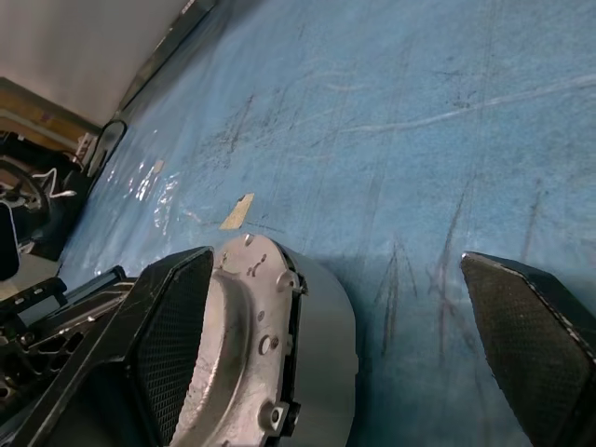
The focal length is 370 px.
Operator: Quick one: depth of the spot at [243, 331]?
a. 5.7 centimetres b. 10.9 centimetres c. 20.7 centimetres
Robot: b
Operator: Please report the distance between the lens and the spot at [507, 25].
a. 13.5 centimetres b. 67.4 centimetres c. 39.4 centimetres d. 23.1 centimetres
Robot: a
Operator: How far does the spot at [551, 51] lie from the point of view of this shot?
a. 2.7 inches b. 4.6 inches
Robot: b
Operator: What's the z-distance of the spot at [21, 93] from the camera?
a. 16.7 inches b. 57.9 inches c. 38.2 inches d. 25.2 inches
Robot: c
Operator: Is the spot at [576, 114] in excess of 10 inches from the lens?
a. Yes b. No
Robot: b
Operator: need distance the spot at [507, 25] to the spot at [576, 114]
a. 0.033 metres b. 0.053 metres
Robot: b
